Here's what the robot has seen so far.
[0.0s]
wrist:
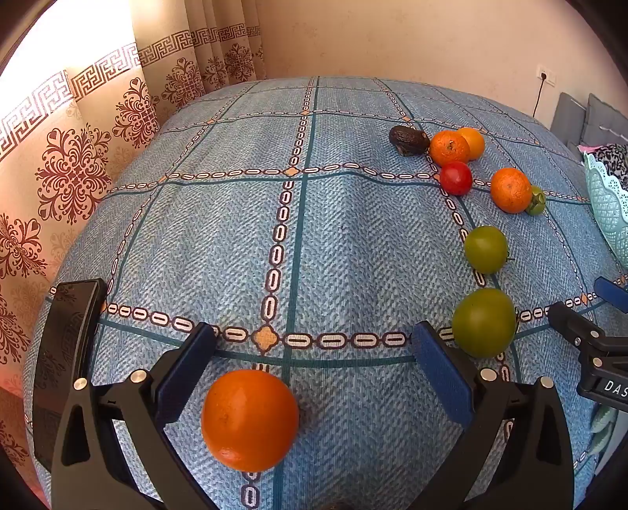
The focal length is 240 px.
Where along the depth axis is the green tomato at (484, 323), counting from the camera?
8.2 cm

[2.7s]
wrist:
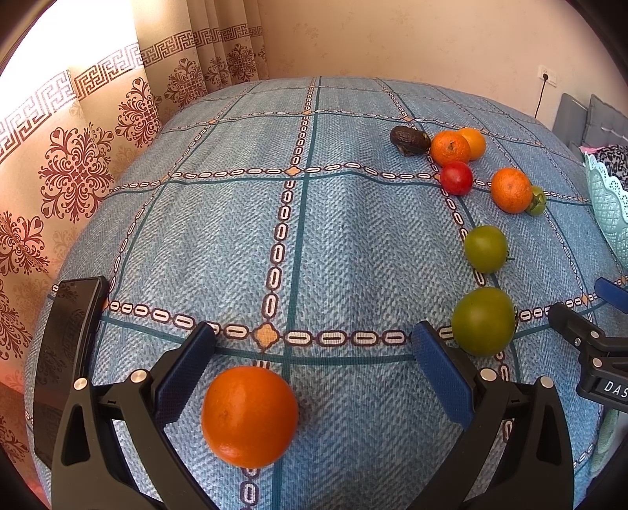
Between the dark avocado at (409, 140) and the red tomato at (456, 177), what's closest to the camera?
the red tomato

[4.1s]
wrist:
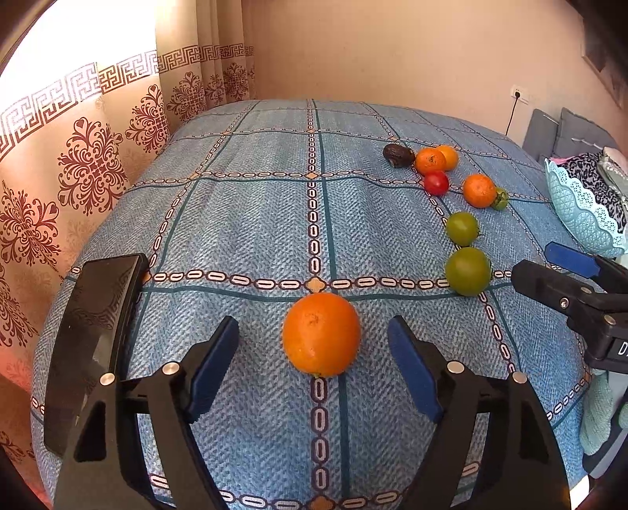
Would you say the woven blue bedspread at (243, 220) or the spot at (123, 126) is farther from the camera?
the spot at (123, 126)

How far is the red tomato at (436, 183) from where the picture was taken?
21.6 cm

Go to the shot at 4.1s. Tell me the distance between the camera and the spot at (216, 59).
47.8 cm

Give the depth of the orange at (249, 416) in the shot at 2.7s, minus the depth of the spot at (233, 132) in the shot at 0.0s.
-16.8 cm

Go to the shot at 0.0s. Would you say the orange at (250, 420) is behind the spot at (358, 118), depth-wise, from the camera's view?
no

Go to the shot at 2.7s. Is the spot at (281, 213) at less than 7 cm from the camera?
no

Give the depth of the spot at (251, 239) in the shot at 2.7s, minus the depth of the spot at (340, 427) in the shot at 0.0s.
6.2 cm

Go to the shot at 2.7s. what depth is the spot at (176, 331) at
11.0 cm

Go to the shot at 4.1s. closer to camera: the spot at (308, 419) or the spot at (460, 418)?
the spot at (460, 418)

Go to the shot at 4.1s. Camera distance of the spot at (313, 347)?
9.5 cm

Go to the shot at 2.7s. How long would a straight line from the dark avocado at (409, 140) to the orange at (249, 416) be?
22.1 cm

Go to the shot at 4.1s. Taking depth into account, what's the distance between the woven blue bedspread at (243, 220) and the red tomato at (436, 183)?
19.0 cm

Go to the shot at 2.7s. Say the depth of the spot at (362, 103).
28.0 cm

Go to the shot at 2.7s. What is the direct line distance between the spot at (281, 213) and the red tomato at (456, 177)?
13.5 cm

